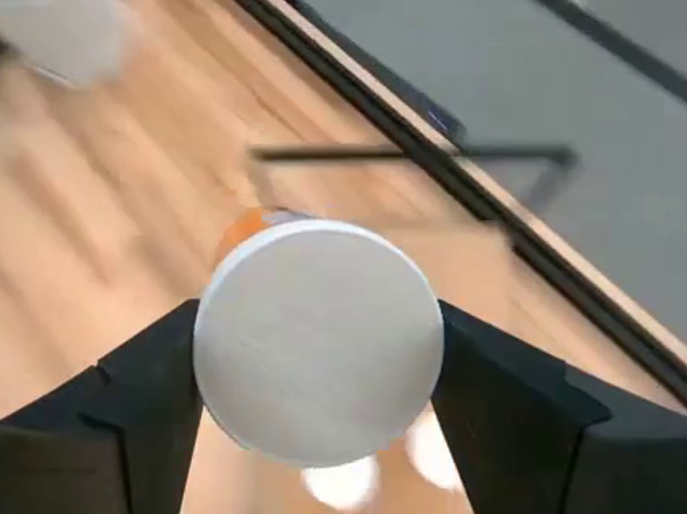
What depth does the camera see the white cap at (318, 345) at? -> approximately 9.2 cm
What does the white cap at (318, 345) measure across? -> approximately 4.5 cm
